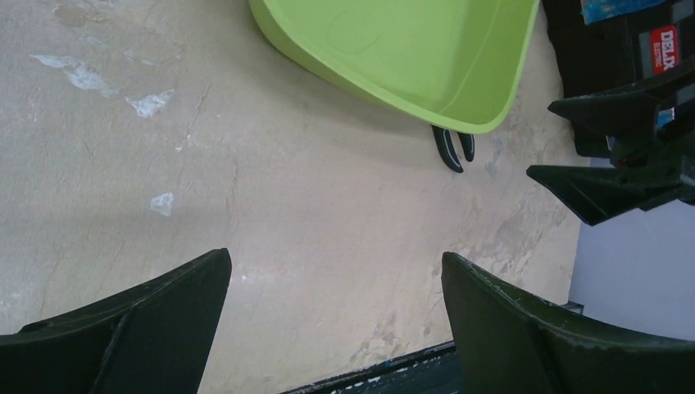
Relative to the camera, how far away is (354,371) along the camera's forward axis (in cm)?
39.3

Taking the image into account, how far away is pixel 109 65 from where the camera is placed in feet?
0.745

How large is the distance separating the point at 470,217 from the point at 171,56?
1.301ft

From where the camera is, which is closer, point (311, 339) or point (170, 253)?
point (170, 253)

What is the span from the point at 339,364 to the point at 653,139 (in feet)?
1.244

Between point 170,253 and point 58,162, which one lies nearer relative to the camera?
point 58,162

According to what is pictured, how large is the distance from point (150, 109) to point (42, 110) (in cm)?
5.8

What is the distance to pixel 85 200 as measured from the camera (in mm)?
229

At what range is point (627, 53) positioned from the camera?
47.5cm

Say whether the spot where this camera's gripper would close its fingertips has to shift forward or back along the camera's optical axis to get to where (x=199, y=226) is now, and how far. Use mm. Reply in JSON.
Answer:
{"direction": "forward", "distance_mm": 126}

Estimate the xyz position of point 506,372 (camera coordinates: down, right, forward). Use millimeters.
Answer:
(43, 38, 86)

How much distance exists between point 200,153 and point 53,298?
132 mm

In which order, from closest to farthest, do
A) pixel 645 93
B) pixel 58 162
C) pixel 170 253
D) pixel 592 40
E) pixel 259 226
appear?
pixel 58 162
pixel 170 253
pixel 259 226
pixel 645 93
pixel 592 40

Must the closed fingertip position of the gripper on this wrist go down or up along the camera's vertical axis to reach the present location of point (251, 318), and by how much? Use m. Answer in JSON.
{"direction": "down", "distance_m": 0.081}

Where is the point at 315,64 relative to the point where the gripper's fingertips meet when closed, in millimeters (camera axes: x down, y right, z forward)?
(-118, -18, 100)

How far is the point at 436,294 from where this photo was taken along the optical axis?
0.463 metres

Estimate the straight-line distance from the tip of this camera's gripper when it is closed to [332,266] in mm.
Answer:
213

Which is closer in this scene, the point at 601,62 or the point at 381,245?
the point at 381,245

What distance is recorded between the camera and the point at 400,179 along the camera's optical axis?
0.396 meters

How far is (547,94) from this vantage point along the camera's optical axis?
1.874 ft

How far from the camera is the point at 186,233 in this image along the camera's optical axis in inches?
10.59

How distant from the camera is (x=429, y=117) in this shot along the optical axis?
0.935ft

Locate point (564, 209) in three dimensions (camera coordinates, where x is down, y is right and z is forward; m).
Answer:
(0.021, 0.401, 0.664)

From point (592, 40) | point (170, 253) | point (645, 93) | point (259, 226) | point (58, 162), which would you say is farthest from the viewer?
point (592, 40)

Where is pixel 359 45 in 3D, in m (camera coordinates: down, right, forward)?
(-0.144, 0.007, 0.333)

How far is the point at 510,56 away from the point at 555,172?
0.126 meters

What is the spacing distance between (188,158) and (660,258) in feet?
2.721
